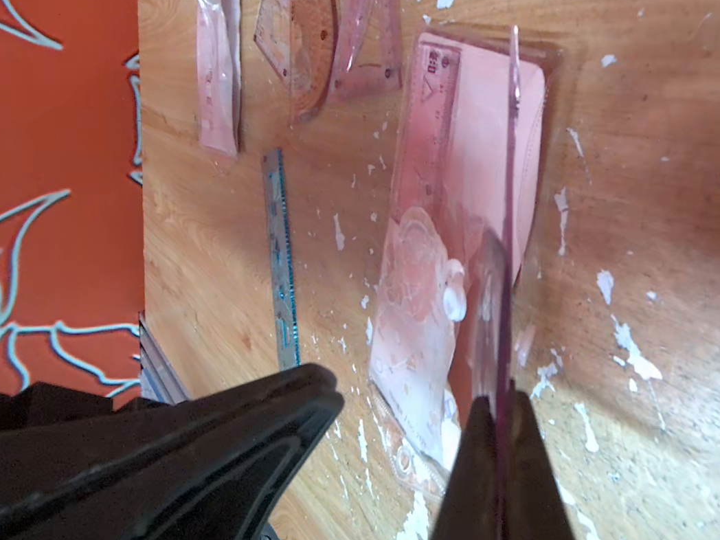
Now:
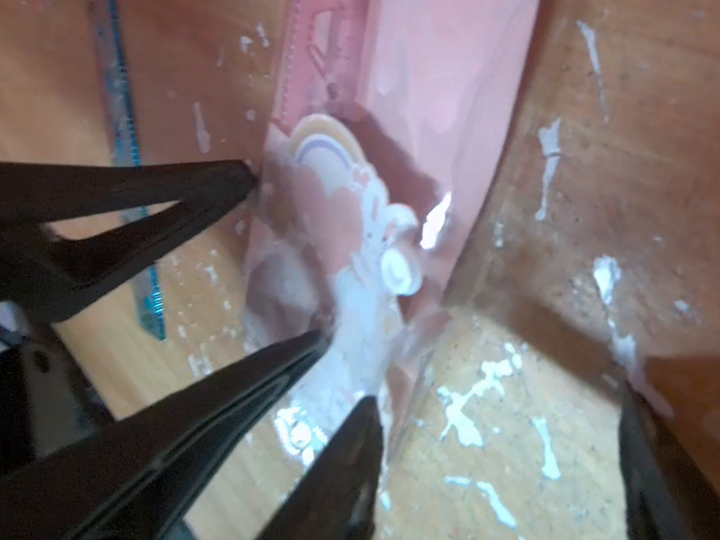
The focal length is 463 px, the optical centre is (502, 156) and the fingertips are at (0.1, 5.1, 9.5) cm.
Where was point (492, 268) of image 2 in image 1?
[536, 294]
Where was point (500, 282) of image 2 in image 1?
[542, 304]
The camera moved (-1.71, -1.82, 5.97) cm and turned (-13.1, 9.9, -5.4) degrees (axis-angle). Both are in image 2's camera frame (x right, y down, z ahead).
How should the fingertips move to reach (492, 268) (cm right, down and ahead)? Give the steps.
Match in image 1: (536, 294)
Lens distortion: small
Corrected for the turn = (536, 294) rotated by (13.1, -9.9, 5.4) degrees = (448, 183)
Shift in y = 183 − 268 = -85 px
Pixels from centre = 183 − 156 = 27 px
Depth = (focal length × move down − pixels from centre × move ahead) ÷ shift = (463 × (-1.82) − 27 × 5.97) ÷ (-85) = (-842.66 − 161.19) ÷ (-85) = -1003.85 ÷ (-85) = 11.8 cm
Right of the camera ≈ -0.2 cm
Down from the camera ≈ 2.7 cm
Offset = (right, down, depth) − fingertips = (-0.2, 2.7, 11.8) − (0.1, 5.1, 9.5) = (-0.3, -2.4, 2.3) cm
Would closing now pinch that exact spot? no
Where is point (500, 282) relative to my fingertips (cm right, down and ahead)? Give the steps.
Match in image 1: (542, 304)
Lens distortion: small
Corrected for the turn = (542, 304) rotated by (13.1, -9.9, 5.4) degrees = (453, 193)
Shift in y = 193 − 282 = -89 px
Pixels from centre = 193 − 156 = 37 px
Depth = (focal length × move down − pixels from centre × move ahead) ÷ shift = (463 × (-1.82) − 37 × 5.97) ÷ (-89) = (-842.66 − 220.89) ÷ (-89) = -1063.55 ÷ (-89) = 11.9 cm
Right of the camera ≈ 0.0 cm
Down from the camera ≈ 3.0 cm
Offset = (right, down, depth) − fingertips = (0.0, 3.0, 11.9) − (0.1, 5.1, 9.5) = (-0.1, -2.1, 2.4) cm
Would closing now pinch that exact spot? no
